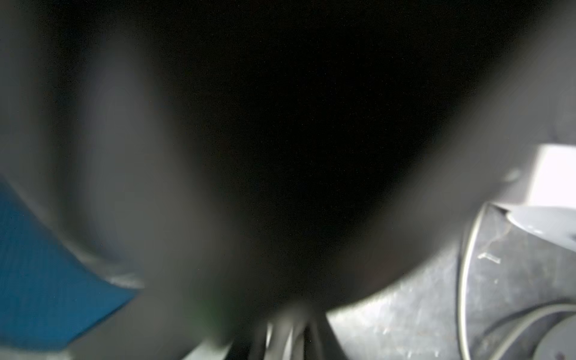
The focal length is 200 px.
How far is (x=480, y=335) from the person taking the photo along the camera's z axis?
4.90 inches

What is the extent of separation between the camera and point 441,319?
0.121 meters

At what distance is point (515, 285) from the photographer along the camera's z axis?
12.5 centimetres

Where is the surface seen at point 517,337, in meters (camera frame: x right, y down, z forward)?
(0.147, 0.092, 0.127)

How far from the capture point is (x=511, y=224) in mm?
122

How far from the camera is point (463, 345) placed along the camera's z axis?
0.406ft

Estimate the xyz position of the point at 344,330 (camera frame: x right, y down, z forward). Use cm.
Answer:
(3.4, 8.0, 11.7)

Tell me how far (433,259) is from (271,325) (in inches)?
3.95

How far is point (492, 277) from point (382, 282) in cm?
7.0

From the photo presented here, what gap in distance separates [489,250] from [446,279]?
0.032 meters

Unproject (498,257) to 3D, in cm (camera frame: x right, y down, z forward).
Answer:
(13.0, 4.2, 12.3)

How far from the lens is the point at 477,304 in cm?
12.3

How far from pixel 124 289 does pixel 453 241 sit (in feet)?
0.624

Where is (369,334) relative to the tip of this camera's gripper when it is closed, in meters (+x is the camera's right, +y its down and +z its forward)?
(0.050, 0.032, 0.024)

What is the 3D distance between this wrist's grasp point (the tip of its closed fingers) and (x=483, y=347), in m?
0.136

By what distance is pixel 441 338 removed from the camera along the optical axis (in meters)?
0.122

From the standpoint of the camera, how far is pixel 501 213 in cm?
12.1

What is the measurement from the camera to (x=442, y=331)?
12.2cm

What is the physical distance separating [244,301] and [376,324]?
3.08 inches

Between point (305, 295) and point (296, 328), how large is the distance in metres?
0.045
